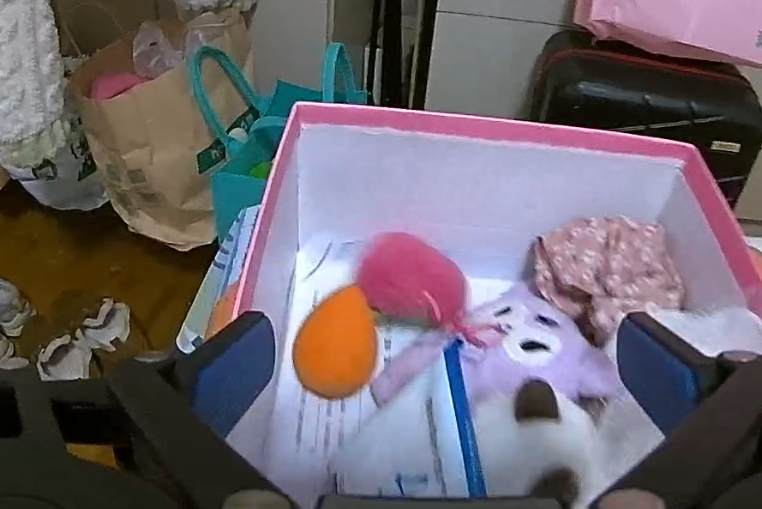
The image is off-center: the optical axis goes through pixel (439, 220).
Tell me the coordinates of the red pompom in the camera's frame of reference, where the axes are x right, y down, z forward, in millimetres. (-16, 51, 301)
